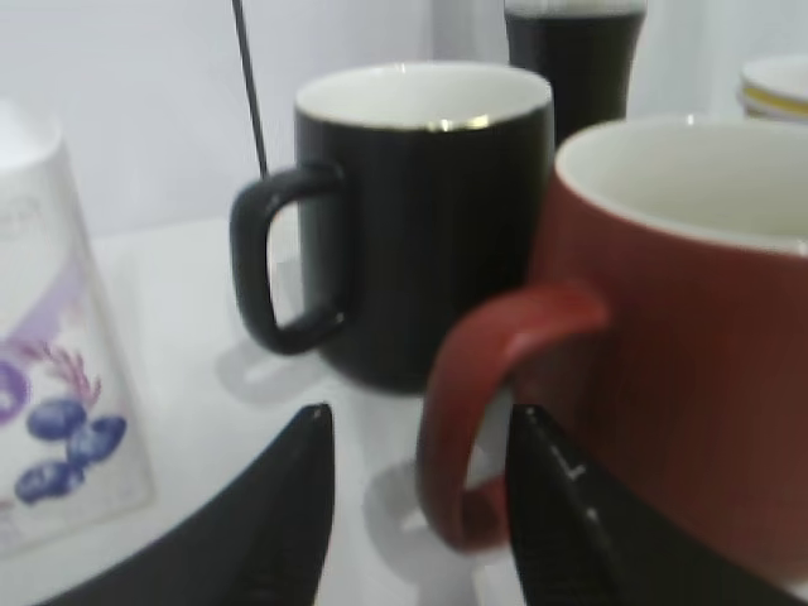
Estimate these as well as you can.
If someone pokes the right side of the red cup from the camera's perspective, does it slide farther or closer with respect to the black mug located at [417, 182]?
Closer.
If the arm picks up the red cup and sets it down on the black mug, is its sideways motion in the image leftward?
Yes.
